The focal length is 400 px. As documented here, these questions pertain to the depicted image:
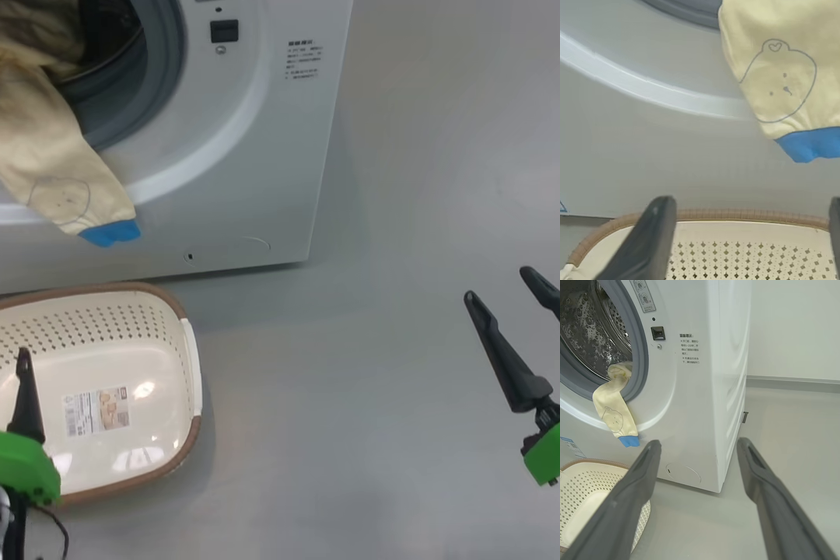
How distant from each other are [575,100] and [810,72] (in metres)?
0.204

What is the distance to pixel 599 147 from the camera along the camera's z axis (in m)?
0.413

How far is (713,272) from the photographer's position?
45.4cm

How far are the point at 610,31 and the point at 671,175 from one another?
0.170m

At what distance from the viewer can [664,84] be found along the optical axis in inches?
14.01

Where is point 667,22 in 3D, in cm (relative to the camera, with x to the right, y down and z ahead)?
(-2.4, -9.0, 31.2)

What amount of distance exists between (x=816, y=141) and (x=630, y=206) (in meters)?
0.260

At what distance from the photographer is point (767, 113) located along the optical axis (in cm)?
32.9

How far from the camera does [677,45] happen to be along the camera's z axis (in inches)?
12.85

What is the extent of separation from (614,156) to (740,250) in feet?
0.544

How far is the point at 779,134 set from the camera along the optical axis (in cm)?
33.8

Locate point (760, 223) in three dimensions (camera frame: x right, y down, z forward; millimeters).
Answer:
(60, 83, 386)

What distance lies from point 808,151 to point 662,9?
0.166m

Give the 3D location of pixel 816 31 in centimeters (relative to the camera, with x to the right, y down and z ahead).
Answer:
(8.5, -8.0, 28.6)

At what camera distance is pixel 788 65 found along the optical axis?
306mm

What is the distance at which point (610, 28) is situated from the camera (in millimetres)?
323

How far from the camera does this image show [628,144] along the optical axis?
0.404 meters

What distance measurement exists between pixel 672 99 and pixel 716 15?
8.9 centimetres
